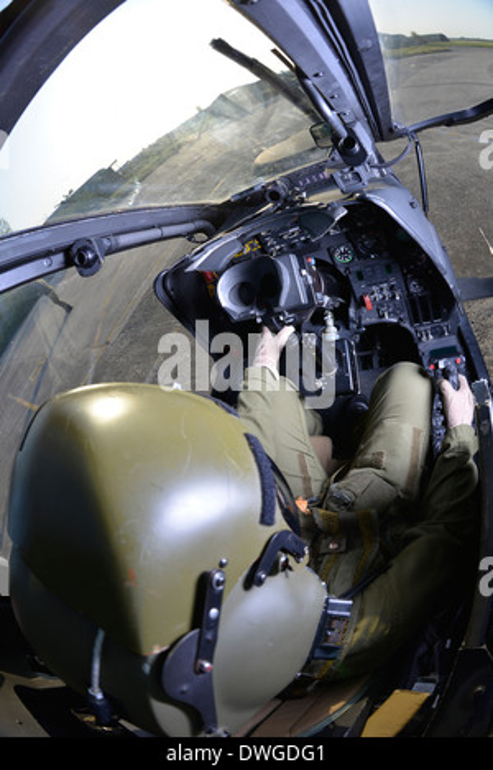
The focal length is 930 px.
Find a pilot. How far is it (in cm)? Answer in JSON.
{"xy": [373, 501], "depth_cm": 213.9}
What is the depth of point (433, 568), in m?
1.878
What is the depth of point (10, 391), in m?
2.560
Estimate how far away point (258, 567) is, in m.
1.631
